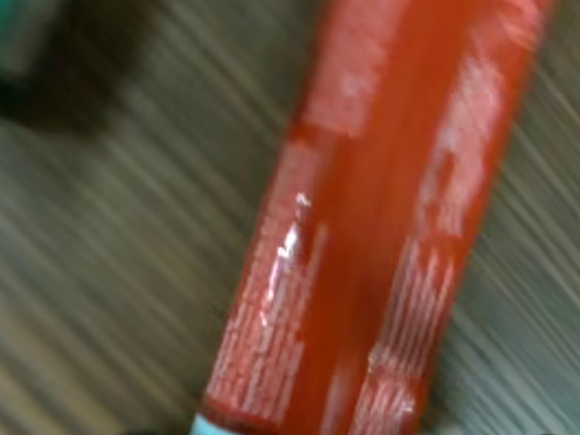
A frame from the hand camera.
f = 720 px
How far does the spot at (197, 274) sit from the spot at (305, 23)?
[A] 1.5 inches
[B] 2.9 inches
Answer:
[A]
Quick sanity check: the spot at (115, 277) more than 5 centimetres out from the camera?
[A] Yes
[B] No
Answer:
[A]
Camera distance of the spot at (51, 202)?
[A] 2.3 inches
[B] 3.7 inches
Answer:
[B]
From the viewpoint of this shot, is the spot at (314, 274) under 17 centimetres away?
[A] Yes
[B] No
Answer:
[A]
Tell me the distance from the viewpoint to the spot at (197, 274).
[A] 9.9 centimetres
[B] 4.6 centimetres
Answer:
[A]
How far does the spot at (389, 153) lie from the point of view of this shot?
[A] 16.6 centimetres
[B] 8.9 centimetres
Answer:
[B]
